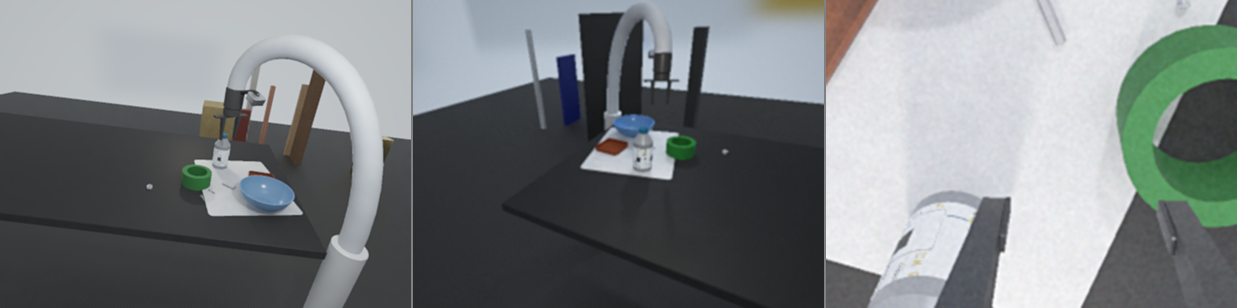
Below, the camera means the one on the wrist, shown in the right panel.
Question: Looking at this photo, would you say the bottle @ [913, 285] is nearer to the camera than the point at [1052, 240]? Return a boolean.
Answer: True

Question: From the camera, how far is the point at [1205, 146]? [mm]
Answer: Roughly 364 millimeters

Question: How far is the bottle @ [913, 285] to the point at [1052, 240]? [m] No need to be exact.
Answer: Roughly 0.12 meters

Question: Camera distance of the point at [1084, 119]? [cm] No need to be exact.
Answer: Roughly 36 centimeters

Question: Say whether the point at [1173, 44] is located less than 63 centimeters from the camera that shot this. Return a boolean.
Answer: True

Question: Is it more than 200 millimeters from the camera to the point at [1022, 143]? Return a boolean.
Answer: True

